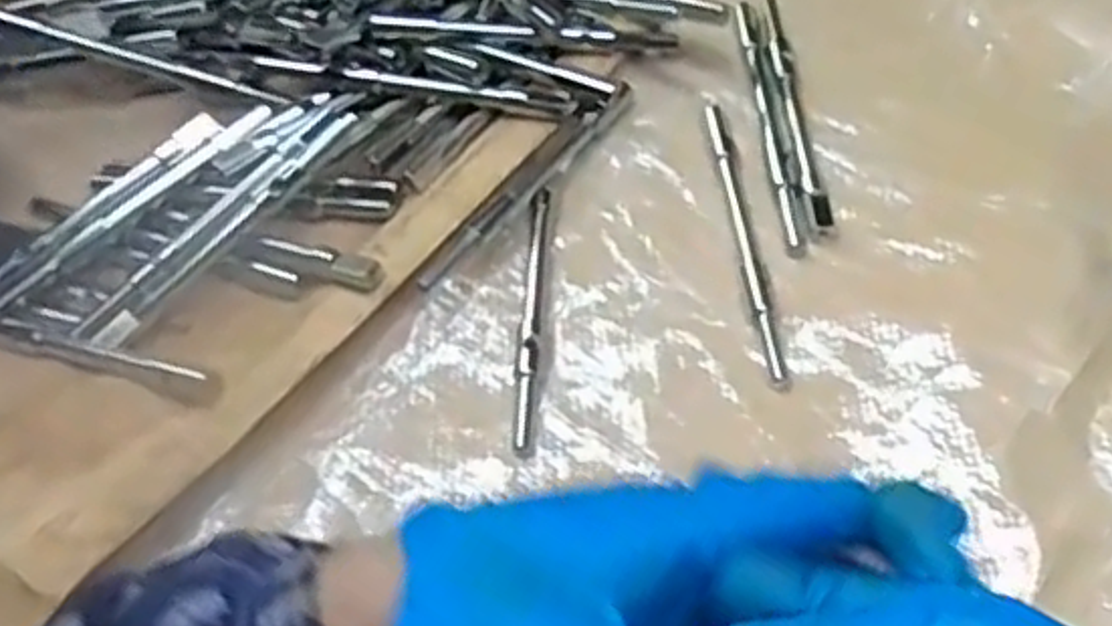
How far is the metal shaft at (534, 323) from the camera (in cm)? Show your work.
Endpoints: (542, 188), (520, 457)
Real span ≈ 9.1 cm
Apparent span = √((542 − 520)² + (457 − 188)²) = 270 px
Focal length ≈ 1180 px
Distance = focal length × real span / apparent span = 1180 × 9.1 / 270 = 39.8 cm
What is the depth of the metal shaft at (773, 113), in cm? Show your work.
Endpoints: (745, 1), (799, 256)
Real span ≈ 9.5 cm
Apparent span = √((799 − 745)² + (256 − 1)²) = 261 px
Distance = focal length × real span / apparent span = 1180 × 9.5 / 261 = 43.0 cm
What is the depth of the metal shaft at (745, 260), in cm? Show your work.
Endpoints: (713, 102), (780, 388)
Real span ≈ 10.2 cm
Apparent span = √((780 − 713)² + (388 − 102)²) = 294 px
Distance = focal length × real span / apparent span = 1180 × 10.2 / 294 = 40.9 cm
